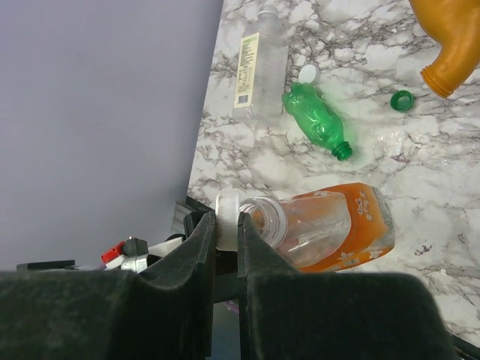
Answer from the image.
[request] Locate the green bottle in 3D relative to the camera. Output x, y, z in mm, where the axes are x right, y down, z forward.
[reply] (124, -100, 478)
